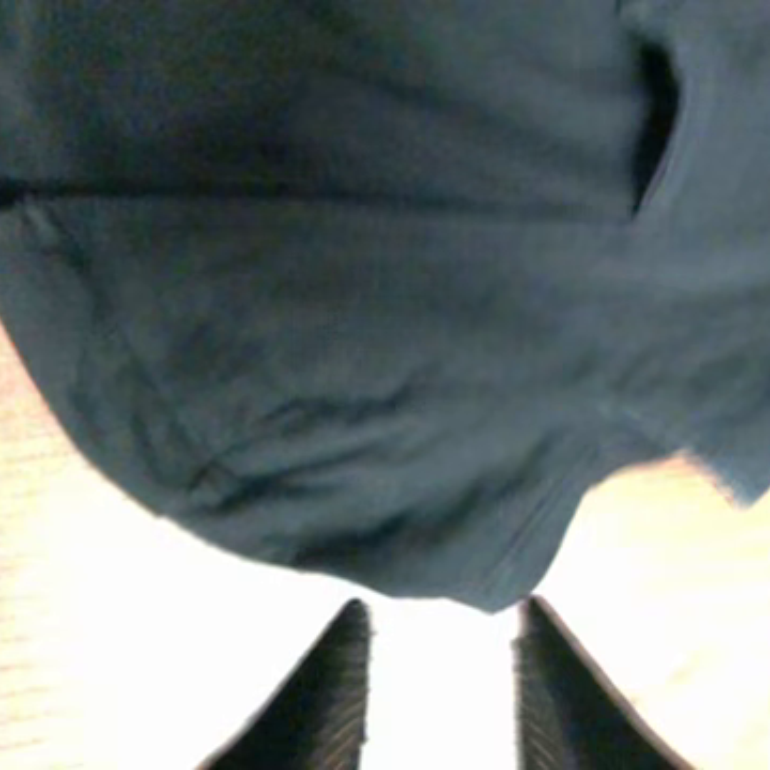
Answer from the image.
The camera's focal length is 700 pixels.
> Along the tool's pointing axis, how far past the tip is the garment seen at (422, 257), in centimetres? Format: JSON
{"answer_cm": 12.2}
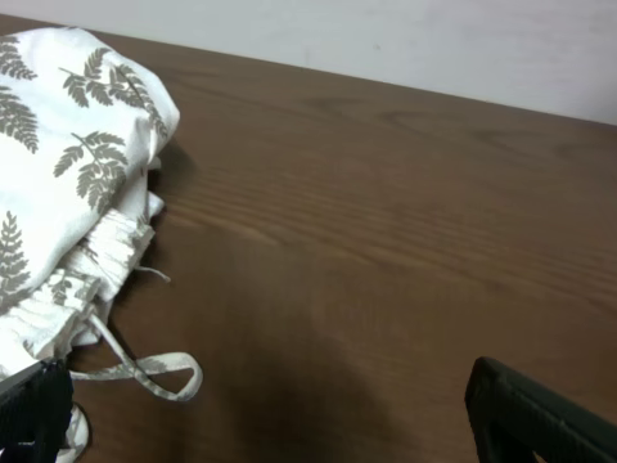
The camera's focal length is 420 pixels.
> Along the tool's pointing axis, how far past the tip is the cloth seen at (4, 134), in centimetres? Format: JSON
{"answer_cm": 17.2}
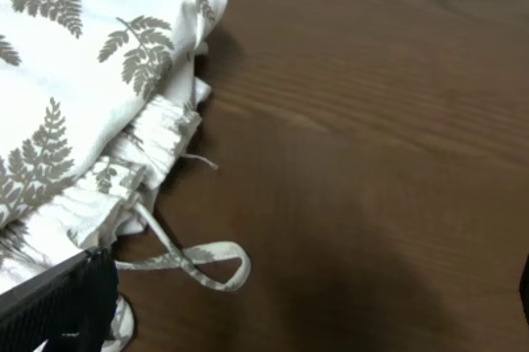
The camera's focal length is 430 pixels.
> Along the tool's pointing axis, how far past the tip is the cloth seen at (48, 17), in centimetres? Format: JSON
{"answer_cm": 17.2}
